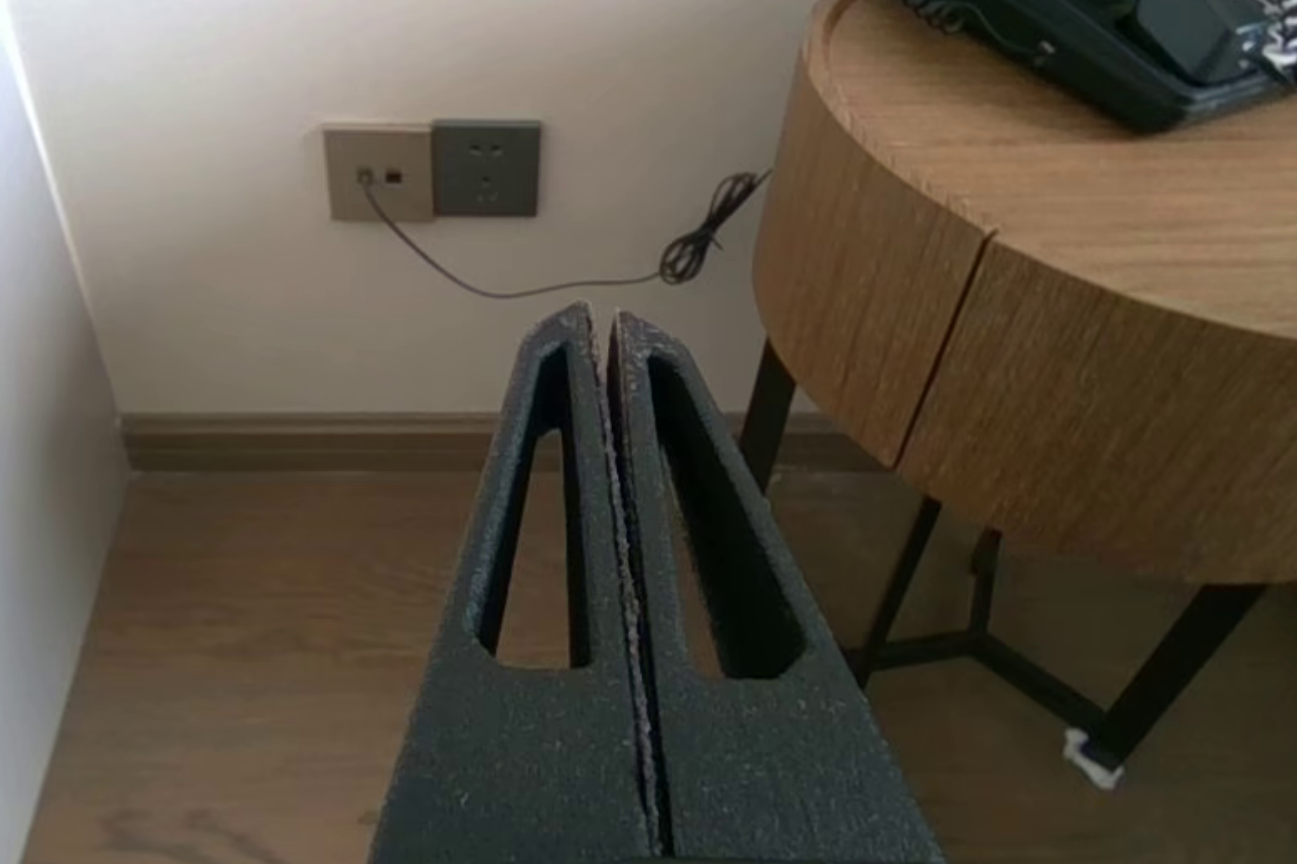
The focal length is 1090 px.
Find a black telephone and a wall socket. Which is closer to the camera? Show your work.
Black telephone: at (1175, 24), depth ≈ 53.0 cm
Wall socket: at (485, 152), depth ≈ 90.9 cm
Compare the depths: 53.0 < 90.9
Closer: black telephone
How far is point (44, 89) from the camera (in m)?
0.866
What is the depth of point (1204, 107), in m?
0.528
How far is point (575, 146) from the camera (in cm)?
91.1
